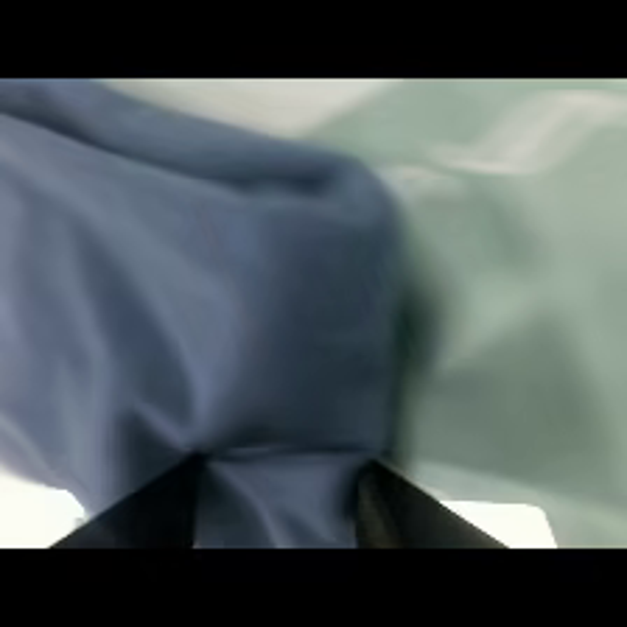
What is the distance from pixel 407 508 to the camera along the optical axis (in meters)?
0.153

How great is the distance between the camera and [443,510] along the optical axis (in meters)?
0.150
